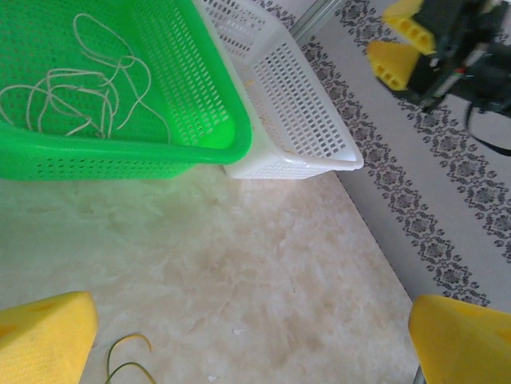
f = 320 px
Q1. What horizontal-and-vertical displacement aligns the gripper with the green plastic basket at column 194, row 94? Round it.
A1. Left 7 cm; up 1 cm

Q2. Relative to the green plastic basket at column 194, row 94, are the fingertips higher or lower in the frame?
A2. Lower

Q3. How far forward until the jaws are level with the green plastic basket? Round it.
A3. About 32 cm

